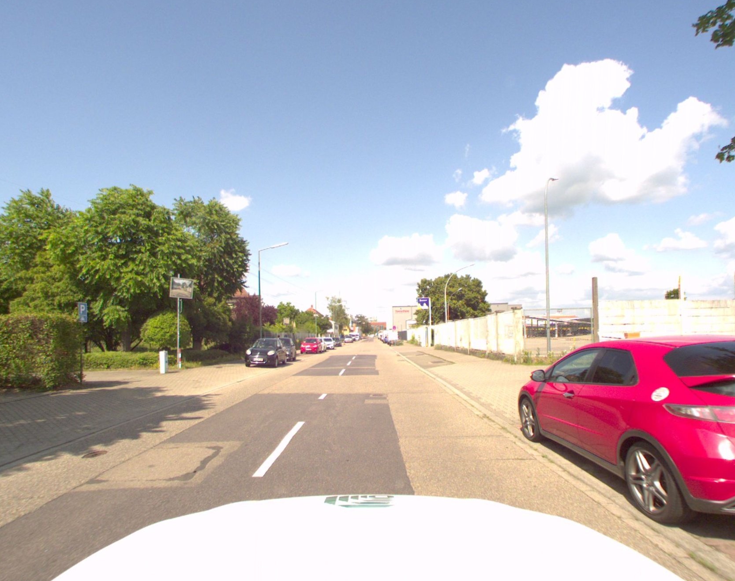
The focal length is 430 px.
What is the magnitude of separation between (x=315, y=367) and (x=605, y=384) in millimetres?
17316

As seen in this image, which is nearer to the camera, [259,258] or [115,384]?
[115,384]

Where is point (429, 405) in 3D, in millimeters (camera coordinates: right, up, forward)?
(1318, -2450, 9086)

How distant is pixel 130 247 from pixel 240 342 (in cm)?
1316

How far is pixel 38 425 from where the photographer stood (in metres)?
7.46

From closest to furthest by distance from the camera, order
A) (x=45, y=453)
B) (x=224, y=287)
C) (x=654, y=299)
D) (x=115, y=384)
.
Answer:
1. (x=45, y=453)
2. (x=115, y=384)
3. (x=654, y=299)
4. (x=224, y=287)

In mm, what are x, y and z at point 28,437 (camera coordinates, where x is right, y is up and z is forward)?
(-5524, -2353, 6554)

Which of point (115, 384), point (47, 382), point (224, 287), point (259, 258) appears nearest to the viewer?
point (47, 382)

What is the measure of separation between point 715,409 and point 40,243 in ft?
96.7

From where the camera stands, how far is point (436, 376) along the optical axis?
1529 cm

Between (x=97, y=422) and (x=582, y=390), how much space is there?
836 centimetres

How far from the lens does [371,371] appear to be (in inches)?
703

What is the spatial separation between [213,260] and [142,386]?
637 inches

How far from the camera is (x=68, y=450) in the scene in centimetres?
576

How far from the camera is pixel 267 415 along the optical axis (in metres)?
8.02

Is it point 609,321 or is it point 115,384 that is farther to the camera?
point 609,321

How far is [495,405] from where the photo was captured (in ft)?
28.9

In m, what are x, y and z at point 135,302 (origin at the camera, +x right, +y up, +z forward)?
(-11.74, -0.63, 21.17)

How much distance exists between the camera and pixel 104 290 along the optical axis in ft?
70.4

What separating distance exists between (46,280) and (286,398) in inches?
717

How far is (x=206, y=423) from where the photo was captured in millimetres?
7502

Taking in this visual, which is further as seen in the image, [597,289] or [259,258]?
[259,258]

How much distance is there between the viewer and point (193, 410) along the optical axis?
350 inches
